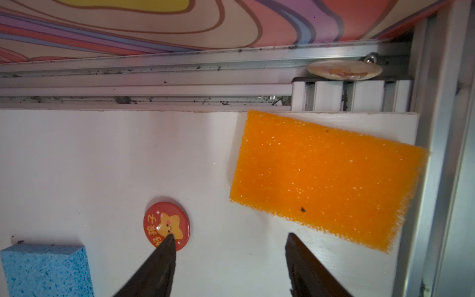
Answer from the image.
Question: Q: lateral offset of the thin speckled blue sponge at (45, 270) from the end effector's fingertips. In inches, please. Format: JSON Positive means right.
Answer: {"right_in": -8.4}

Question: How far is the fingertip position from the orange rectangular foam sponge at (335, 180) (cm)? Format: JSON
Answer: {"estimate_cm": 8.6}

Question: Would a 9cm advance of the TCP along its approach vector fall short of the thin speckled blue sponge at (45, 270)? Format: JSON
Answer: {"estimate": false}

